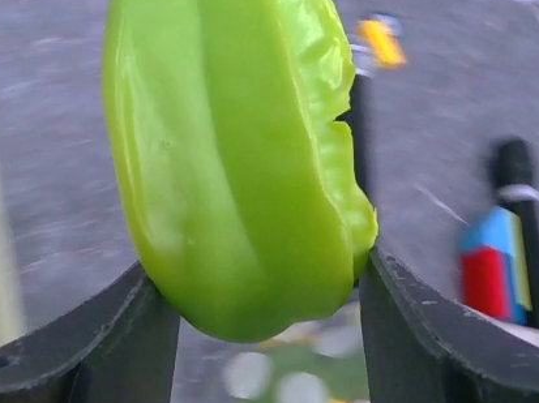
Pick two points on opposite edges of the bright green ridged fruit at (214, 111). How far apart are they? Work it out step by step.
Physical size ≈ 4.7 cm
Edge pixels: (107, 128), (347, 92)
Size in pixels = √((347 - 107)² + (128 - 92)²) = 243 px
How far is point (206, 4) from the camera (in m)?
0.099
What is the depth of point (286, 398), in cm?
30.8
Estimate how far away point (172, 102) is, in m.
0.100
